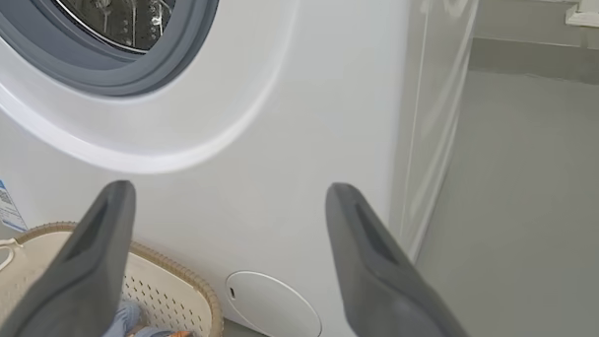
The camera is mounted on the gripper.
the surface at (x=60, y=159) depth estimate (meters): 0.528
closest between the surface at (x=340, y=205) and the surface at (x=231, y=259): surface at (x=340, y=205)
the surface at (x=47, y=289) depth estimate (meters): 0.074
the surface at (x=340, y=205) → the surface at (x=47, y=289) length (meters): 0.058
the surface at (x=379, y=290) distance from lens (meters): 0.085
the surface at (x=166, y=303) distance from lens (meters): 0.529
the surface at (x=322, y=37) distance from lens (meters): 0.318
